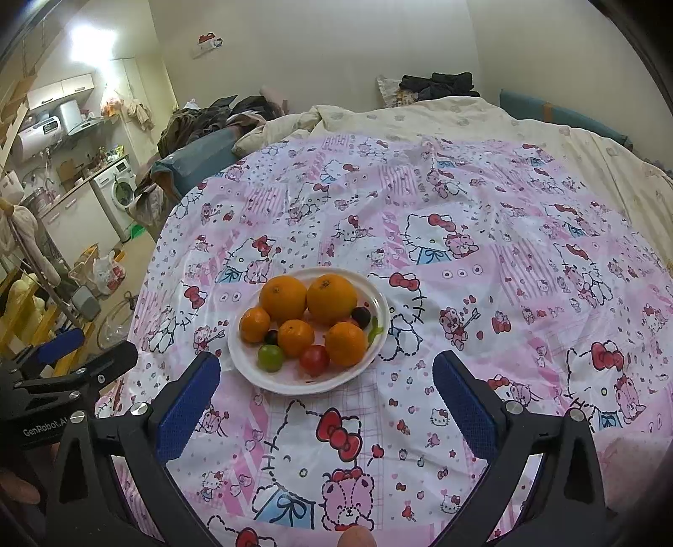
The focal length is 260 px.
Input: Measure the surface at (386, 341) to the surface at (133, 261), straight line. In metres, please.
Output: Approx. 2.201 m
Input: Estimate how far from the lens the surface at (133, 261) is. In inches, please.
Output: Approx. 67.4 in
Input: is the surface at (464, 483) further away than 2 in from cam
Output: Yes
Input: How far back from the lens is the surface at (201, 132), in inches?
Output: Approx. 29.7 in
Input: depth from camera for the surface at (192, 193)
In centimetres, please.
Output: Approx. 53.7 cm
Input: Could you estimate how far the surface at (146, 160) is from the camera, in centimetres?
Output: Approx. 220.8 cm
